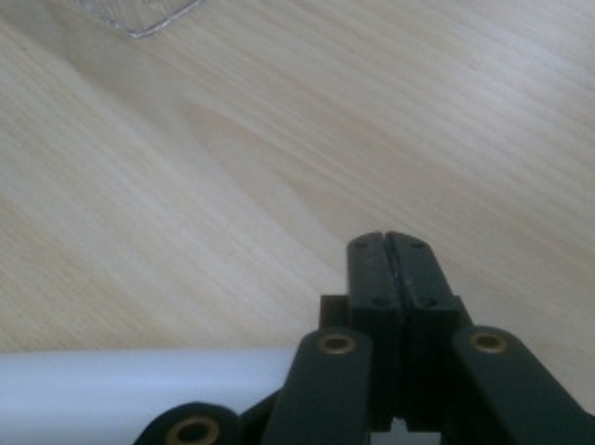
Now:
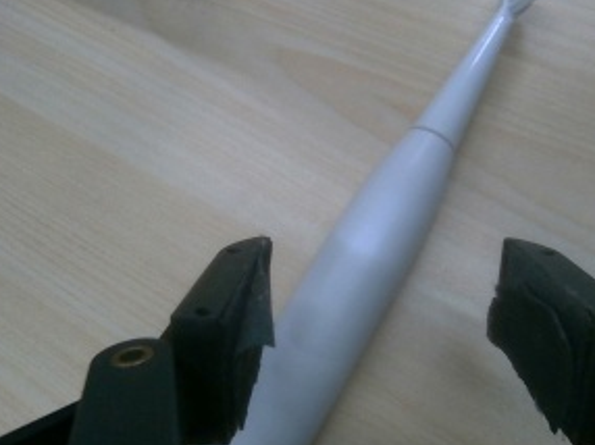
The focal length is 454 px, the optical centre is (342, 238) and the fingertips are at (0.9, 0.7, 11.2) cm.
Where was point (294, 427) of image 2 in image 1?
out of view
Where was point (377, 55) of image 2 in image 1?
[287, 130]
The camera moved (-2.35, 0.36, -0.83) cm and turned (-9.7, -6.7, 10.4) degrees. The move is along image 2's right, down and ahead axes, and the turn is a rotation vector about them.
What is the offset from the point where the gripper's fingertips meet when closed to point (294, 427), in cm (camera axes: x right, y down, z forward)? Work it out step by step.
Match in image 1: out of view, so can't triangulate
Estimated depth: about 12.2 cm
Right of the camera = (x - centre x) * depth / focal length = (294 - 342) * 12.2 / 454 = -1.3 cm
Down from the camera = (y - centre y) * depth / focal length = (427 - 238) * 12.2 / 454 = 5.1 cm
From the fingertips = (right, down, depth) - fingertips = (-1.3, 5.1, 12.2) - (0.9, 0.7, 11.2) = (-2.2, 4.4, 1.0) cm
Would closing now pinch that exact spot? no
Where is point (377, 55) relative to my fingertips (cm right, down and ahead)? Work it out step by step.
Match in image 1: (287, 130)
Lens distortion: small
Without the rotation = (287, 130) rotated by (9.7, 6.7, -10.4) degrees = (312, 54)
Disparity in x = 312 - 377 = -65 px
Pixels from centre = 312 - 342 = -30 px
Depth = (focal length * move right - pixels from centre * move ahead) / disparity = (454 * (-2.35) - (-30) * (-0.83)) / (-65) = (-1066.9 - 24.9) / (-65) = -1091.8 / (-65) = 16.8 cm
Right of the camera = (x - centre x) * depth / focal length = (377 - 342) * 16.8 / 454 = 1.3 cm
Down from the camera = (y - centre y) * depth / focal length = (55 - 238) * 16.8 / 454 = -6.8 cm
From the fingertips = (right, down, depth) - fingertips = (1.3, -6.8, 16.8) - (0.9, 0.7, 11.2) = (0.4, -7.5, 5.6) cm
Would closing now pinch that exact spot? no
